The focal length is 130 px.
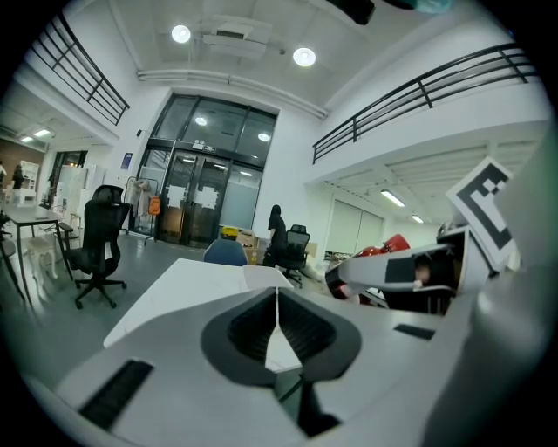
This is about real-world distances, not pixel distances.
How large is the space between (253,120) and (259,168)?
1614mm

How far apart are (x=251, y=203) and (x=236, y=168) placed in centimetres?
105.4

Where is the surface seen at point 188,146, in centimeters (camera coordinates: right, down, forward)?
(-230.7, -199.9, 272.1)

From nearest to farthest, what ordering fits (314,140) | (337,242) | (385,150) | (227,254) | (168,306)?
(168,306) < (227,254) < (385,150) < (314,140) < (337,242)

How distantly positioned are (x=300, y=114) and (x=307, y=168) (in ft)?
6.207

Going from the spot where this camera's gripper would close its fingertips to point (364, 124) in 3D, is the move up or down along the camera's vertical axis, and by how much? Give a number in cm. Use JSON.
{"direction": "up", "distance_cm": 197.3}

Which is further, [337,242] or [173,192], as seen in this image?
[337,242]

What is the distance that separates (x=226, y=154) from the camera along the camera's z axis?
308.6 centimetres

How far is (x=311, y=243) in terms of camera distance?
150.55 inches

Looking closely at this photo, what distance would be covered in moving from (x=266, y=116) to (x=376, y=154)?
3.472 meters

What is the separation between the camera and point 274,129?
133.02 inches

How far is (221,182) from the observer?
3.146 m

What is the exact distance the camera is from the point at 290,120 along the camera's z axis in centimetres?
341.1

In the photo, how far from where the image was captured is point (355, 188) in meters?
3.622

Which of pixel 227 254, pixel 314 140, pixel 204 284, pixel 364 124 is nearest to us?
pixel 204 284

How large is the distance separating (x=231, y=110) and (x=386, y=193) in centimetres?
475.2

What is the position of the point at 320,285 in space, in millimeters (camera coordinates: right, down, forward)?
(965, 1409, 2783)

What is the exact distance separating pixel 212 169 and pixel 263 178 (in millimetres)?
1364

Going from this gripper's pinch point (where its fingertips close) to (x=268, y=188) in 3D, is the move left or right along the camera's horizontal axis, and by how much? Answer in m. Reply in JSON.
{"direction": "left", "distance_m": 0.275}

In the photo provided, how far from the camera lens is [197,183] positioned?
295.5 centimetres

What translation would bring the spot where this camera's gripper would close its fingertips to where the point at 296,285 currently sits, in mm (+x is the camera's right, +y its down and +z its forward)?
(364, 1179, 2374)

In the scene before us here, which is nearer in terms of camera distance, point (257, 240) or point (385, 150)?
point (385, 150)

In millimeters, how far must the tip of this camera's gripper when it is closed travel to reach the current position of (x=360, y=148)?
2717

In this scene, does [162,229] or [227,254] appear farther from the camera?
[162,229]

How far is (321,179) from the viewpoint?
318.2cm

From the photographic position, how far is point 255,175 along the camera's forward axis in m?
3.467

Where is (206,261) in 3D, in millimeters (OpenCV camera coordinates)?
(-677, 356, 1123)
